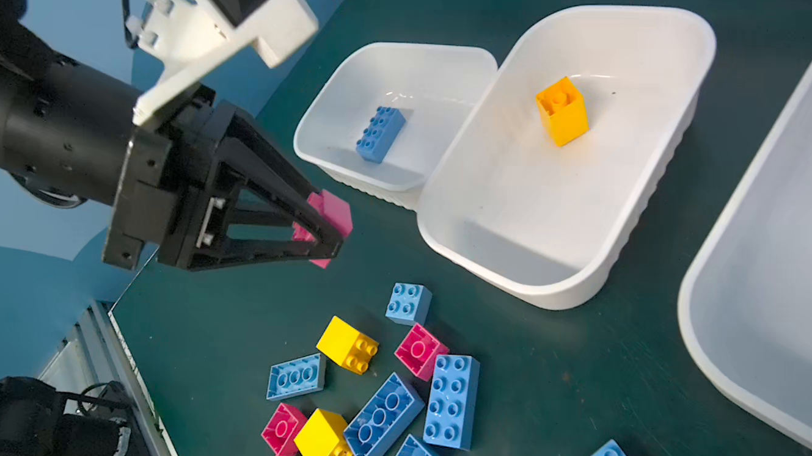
Q1. Report the depth value at the loose lego located at 451,400. (in m) Format: JSON
A1. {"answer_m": 0.314}

Q2. Quick one: is the loose lego located at 451,400 under 0.02 m wide? Format: JSON
A2. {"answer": false}

Q3. What's the range from the camera to the desk located at 586,388? (in m) Format: JSON
A3. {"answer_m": 0.293}

